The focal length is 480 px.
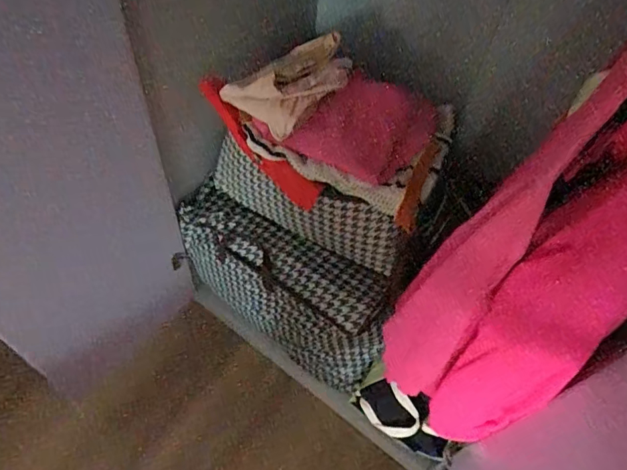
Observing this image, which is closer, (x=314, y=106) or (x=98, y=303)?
(x=314, y=106)

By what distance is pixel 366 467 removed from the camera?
1.20 metres

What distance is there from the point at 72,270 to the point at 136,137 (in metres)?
0.41

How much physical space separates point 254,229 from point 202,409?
0.59 metres

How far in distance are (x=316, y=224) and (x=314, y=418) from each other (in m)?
0.67

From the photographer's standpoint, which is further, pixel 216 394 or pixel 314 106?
pixel 216 394

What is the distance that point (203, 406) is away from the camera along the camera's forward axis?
4.100 feet

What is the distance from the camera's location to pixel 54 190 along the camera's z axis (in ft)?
2.97

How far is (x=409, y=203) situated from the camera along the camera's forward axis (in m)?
0.77

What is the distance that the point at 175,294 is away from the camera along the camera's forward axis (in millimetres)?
1139

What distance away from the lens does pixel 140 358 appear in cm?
121.1

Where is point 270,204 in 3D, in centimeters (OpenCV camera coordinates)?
(-7.9, -5.7, 88.0)

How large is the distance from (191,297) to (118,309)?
0.559 ft

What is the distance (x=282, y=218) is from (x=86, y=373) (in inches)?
27.23

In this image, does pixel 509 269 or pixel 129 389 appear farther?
pixel 129 389

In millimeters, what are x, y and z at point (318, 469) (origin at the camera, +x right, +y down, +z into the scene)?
(13, 601, 1227)

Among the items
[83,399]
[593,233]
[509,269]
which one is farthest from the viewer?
[83,399]

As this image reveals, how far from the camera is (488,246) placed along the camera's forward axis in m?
0.49

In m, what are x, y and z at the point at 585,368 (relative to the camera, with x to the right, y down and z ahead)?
(0.301, 0.148, 0.530)

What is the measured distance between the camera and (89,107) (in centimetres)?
70.2

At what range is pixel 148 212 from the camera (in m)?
0.99

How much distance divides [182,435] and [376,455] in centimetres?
49.5

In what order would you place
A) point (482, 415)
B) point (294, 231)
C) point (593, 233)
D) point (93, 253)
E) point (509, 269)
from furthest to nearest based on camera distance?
point (93, 253) > point (294, 231) > point (482, 415) > point (509, 269) > point (593, 233)
